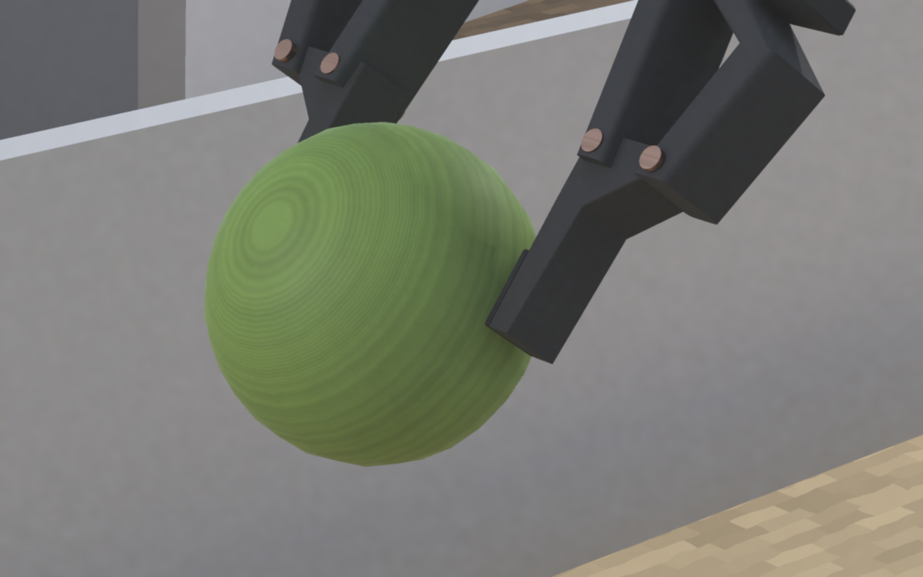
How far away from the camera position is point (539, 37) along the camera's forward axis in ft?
4.42

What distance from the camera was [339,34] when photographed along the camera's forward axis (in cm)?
62.7

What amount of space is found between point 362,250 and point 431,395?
2.9 centimetres

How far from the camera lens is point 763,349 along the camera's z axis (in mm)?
1514

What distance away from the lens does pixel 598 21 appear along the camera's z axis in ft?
4.51

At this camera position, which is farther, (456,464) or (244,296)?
(456,464)

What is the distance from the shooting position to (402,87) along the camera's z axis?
617 millimetres

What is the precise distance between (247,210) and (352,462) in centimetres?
5.0

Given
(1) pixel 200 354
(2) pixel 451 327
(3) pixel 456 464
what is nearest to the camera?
(2) pixel 451 327

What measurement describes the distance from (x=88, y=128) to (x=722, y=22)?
662mm

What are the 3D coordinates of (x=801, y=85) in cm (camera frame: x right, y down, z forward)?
(5.9, -3.5, 54.5)

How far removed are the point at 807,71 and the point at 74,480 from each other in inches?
28.51

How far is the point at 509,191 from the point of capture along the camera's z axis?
1.880ft

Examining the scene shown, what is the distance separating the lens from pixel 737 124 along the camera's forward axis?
1.778 ft

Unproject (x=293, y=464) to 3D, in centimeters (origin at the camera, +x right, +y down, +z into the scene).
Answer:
(-7.0, 7.3, 131.3)

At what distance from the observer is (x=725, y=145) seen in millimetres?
543

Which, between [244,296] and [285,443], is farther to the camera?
[285,443]

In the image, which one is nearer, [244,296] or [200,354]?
[244,296]

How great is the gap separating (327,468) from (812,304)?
0.31 m

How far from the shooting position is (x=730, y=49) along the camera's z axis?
1.43m

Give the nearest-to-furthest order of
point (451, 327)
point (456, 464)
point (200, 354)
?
point (451, 327)
point (200, 354)
point (456, 464)

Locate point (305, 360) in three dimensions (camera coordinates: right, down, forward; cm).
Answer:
(-2.7, 1.3, 55.4)

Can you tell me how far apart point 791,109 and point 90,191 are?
2.229 feet
